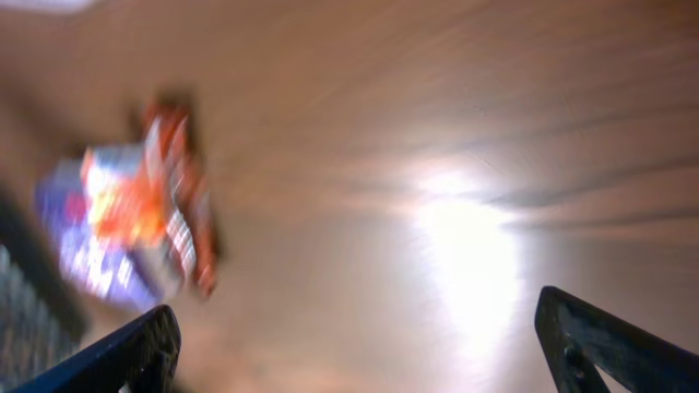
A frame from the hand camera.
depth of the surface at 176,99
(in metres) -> approx. 0.268 metres
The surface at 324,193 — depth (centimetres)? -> approx. 24.0 centimetres
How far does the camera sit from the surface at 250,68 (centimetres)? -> approx. 22.2 centimetres
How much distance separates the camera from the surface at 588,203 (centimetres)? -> approx. 16.5 centimetres
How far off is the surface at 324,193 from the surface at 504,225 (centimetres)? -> approx. 11.2 centimetres
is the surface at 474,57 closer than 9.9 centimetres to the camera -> nope
